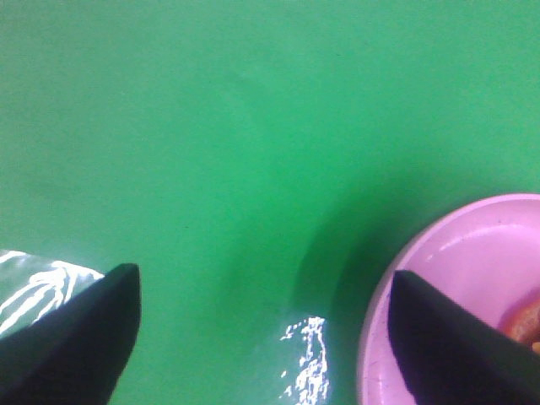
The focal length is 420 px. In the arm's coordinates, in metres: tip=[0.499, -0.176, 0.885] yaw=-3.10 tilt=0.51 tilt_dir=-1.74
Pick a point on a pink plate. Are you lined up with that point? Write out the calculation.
Pink plate: at (448, 278)
Spot straight below the gripper: (240, 269)
Error right in the image ≈ 0.124 m
Error up in the image ≈ -0.005 m
Image right, in the arm's axes = (cos(yaw), sin(yaw)) = (cos(-3.10), sin(-3.10)) = (-0.999, -0.042)
Image up, in the arm's axes = (-sin(yaw), cos(yaw)) = (0.042, -0.999)
Move = error right · image right + error up · image up = 0.124 · (-0.999, -0.042) + (-0.005) · (0.042, -0.999) = (-0.124, 0.000) m
Goal = tip + move = (0.499, -0.176) + (-0.124, 0.000) = (0.375, -0.176) m
Length of the move = √((-0.124)² + 0.000²) = 0.124 m
Lined up (within 0.02 m)? 0.124 ≥ 0.02, so no
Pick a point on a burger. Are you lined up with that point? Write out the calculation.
Burger: at (526, 325)
Spot straight below the gripper: (240, 269)
Error right in the image ≈ 0.173 m
Error up in the image ≈ -0.033 m
Image right, in the arm's axes = (cos(yaw), sin(yaw)) = (cos(-3.10), sin(-3.10)) = (-0.999, -0.042)
Image up, in the arm's axes = (-sin(yaw), cos(yaw)) = (0.042, -0.999)
Move = error right · image right + error up · image up = 0.173 · (-0.999, -0.042) + (-0.033) · (0.042, -0.999) = (-0.174, 0.026) m
Goal = tip + move = (0.499, -0.176) + (-0.174, 0.026) = (0.325, -0.150) m
Length of the move = √((-0.174)² + 0.026²) = 0.176 m
Lined up (within 0.02 m)? 0.176 ≥ 0.02, so no
